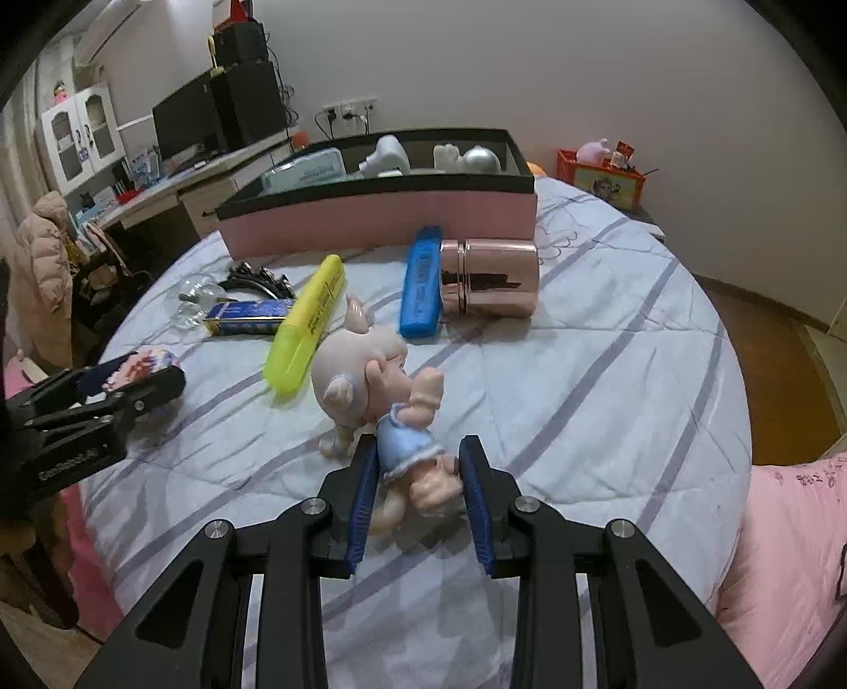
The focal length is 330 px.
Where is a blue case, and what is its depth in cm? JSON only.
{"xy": [422, 297], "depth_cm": 18.6}
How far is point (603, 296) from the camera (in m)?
0.18
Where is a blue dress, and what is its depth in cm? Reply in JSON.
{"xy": [404, 445], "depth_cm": 9.8}
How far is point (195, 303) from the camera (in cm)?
22.0
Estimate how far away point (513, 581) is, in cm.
9.2
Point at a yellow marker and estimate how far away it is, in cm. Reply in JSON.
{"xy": [295, 343], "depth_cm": 16.3}
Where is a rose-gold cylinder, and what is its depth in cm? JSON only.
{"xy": [486, 276], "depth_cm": 15.9}
